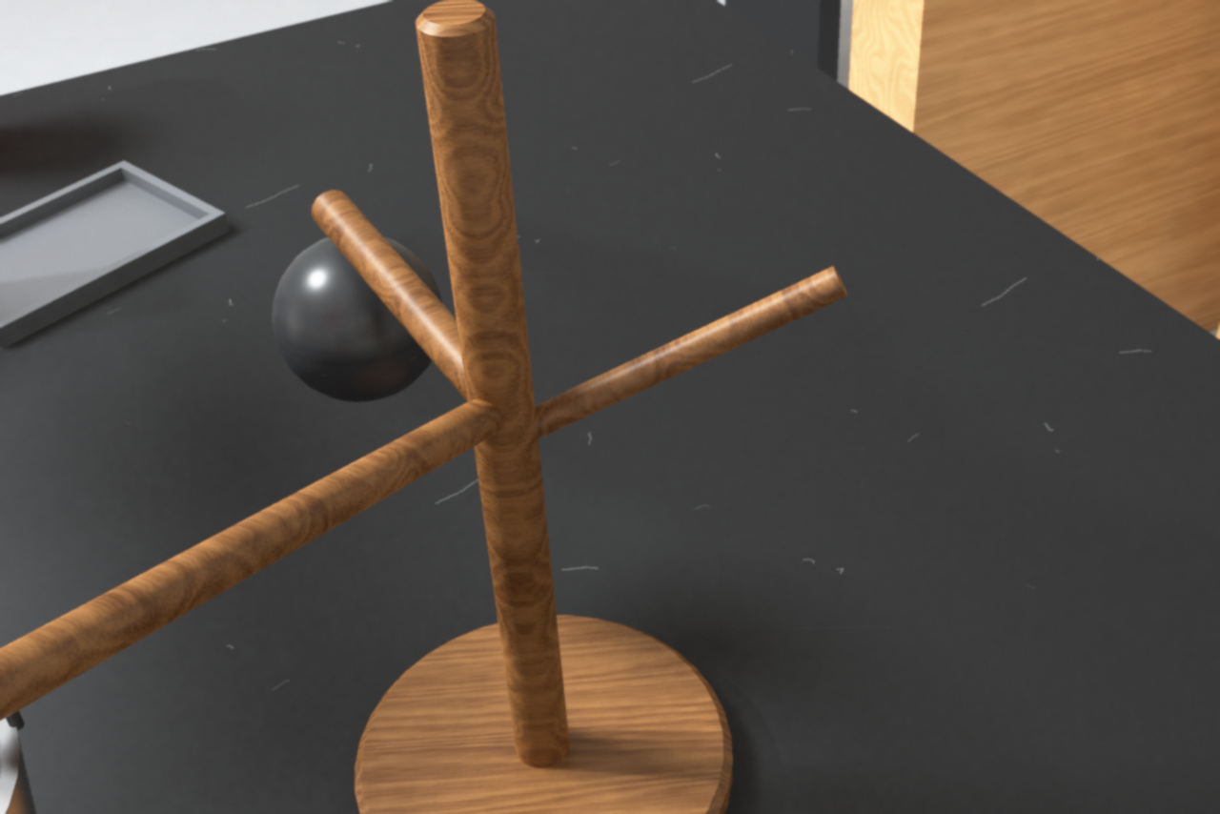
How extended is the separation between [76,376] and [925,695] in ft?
1.41

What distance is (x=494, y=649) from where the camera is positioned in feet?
1.81

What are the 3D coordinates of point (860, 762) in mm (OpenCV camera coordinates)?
(86, 123, 521)

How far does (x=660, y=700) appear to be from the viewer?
52.9 centimetres

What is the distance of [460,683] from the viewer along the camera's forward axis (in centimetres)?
53.9

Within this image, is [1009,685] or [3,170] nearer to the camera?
[1009,685]

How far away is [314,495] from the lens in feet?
1.13

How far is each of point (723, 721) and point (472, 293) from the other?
206mm

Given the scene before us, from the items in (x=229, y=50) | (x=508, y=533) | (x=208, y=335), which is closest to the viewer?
(x=508, y=533)

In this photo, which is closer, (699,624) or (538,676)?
(538,676)

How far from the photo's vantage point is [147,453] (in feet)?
2.21

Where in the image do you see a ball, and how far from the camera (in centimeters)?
(345, 327), 47.8 centimeters

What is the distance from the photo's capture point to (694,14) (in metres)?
1.02

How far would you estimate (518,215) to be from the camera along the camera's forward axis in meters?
0.82

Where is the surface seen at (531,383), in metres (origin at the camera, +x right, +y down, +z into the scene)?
(-0.022, -0.006, 0.417)

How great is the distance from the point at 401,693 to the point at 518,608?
98 millimetres

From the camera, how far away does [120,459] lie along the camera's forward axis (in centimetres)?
67.2

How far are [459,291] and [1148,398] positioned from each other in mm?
393
